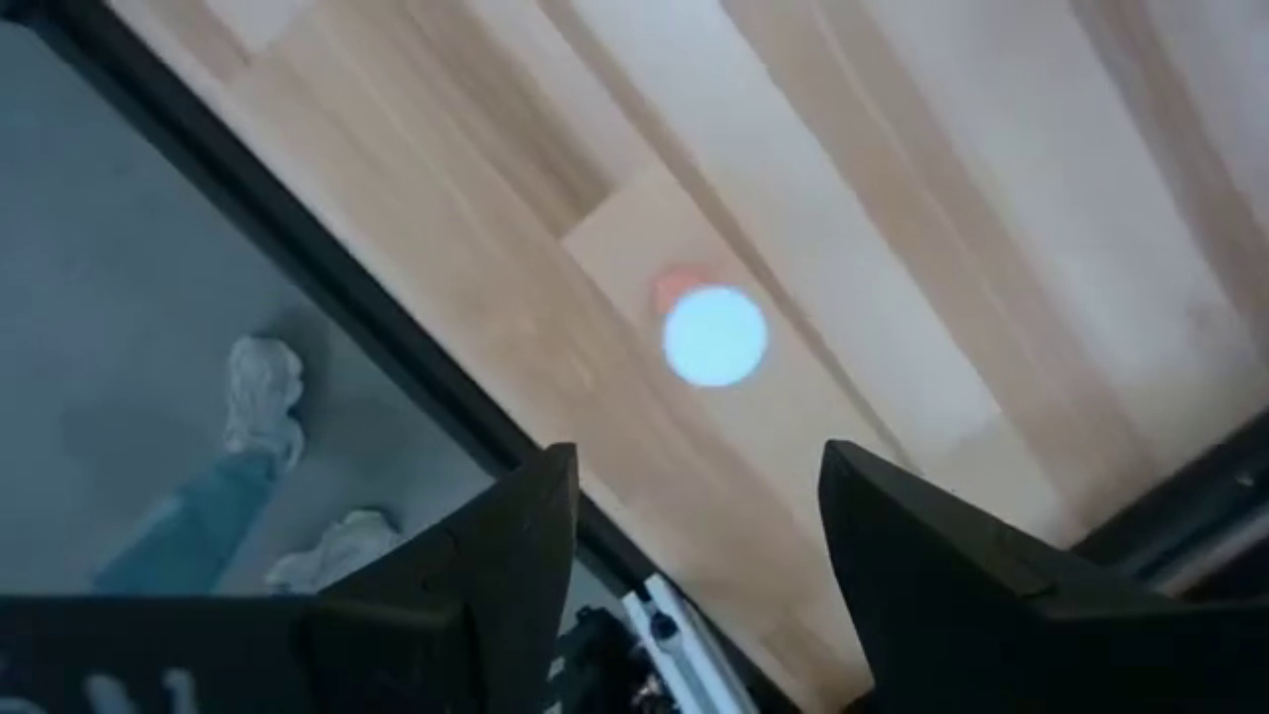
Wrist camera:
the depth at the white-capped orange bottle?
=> 6.4 inches.
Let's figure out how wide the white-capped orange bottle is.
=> 1.1 inches.
